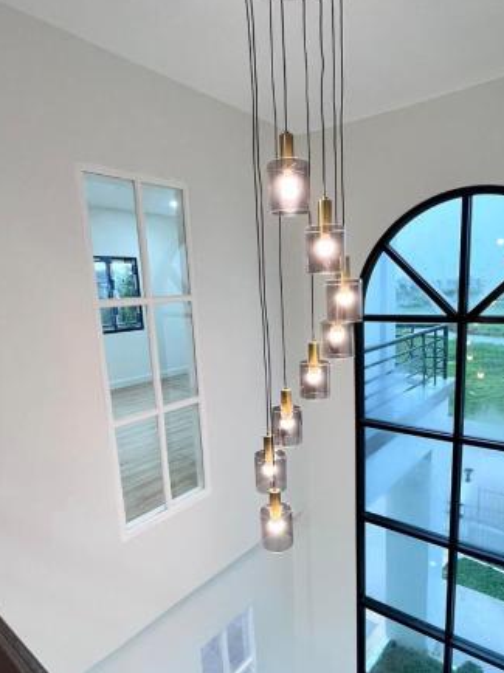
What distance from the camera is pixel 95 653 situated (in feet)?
7.55

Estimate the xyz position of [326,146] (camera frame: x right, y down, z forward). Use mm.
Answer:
(588, -1426, 3329)

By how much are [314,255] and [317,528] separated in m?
2.88

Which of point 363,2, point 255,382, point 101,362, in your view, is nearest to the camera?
point 363,2

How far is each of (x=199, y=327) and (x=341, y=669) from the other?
3452mm

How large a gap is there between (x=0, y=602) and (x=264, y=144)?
3.18 meters

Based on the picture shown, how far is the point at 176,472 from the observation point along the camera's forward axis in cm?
286

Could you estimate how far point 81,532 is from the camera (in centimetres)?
224

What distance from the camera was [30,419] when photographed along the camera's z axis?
80.7 inches

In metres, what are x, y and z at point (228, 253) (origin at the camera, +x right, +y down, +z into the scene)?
(-0.14, -0.55, 3.02)

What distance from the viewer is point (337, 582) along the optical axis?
11.7ft

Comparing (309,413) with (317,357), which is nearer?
(317,357)

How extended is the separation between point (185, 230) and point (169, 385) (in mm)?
978

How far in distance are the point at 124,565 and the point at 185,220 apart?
6.81 ft

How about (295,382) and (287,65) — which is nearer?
(287,65)

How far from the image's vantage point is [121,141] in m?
2.42

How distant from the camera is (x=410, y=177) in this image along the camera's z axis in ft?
9.56

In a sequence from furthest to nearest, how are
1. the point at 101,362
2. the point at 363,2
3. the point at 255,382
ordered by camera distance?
1. the point at 255,382
2. the point at 101,362
3. the point at 363,2

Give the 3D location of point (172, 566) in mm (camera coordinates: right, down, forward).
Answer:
(-496, 1489, 2667)

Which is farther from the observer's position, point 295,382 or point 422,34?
point 295,382

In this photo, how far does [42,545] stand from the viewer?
2.10 m

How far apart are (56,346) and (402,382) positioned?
7.83 ft

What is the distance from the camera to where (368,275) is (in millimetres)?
3205
